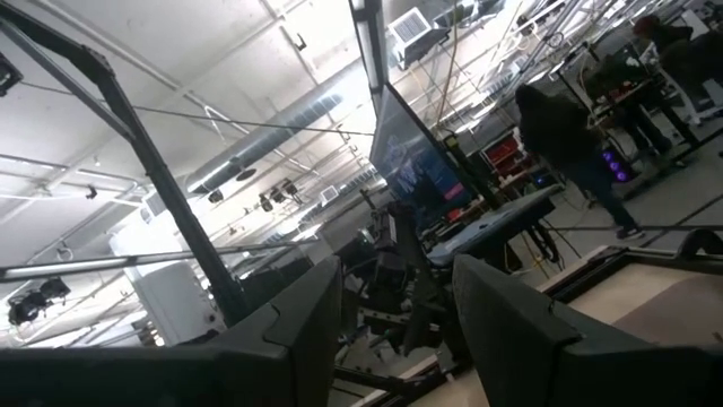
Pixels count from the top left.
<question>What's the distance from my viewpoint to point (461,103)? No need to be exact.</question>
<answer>The camera is 476 centimeters from point (461,103).</answer>
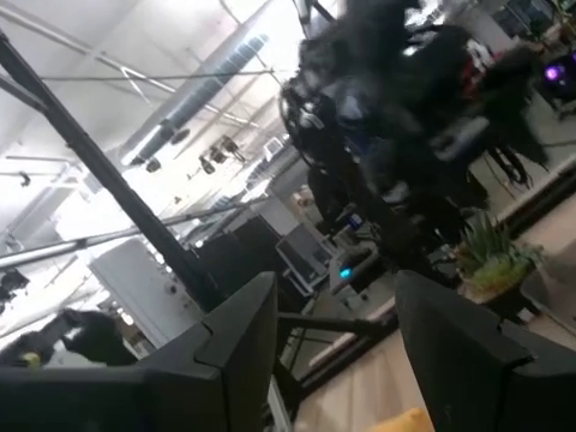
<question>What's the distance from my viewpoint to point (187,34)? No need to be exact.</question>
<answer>The camera is 344 centimeters from point (187,34).</answer>
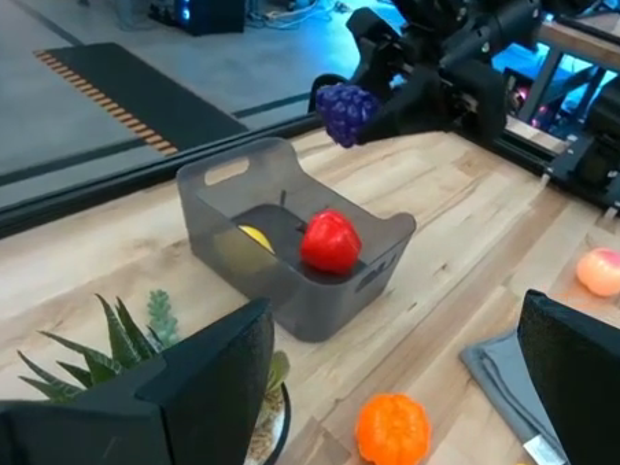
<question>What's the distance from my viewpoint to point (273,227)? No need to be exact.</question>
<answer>The camera is 50 centimeters from point (273,227).</answer>
